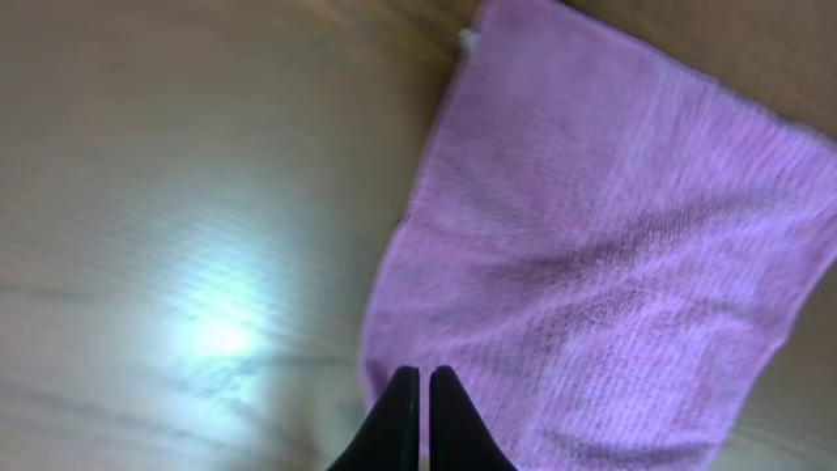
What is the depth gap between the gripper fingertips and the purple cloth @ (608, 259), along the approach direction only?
Roughly 171 millimeters ahead of the tips.
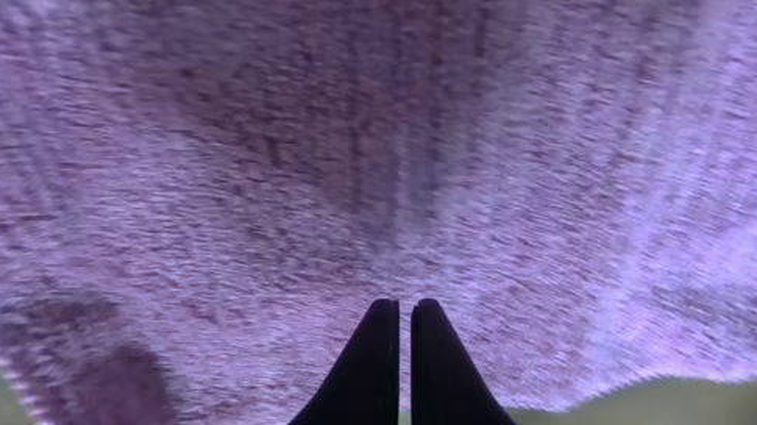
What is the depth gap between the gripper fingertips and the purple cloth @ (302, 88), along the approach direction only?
Roughly 13 millimeters ahead of the tips.
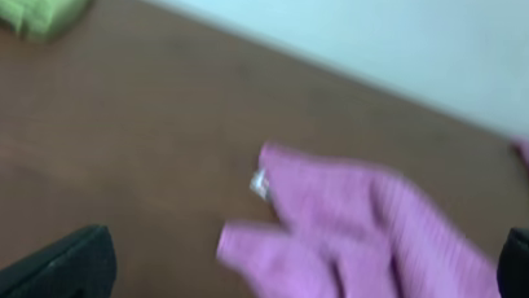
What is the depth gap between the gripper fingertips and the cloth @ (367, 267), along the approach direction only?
Roughly 179 millimeters ahead of the tips.
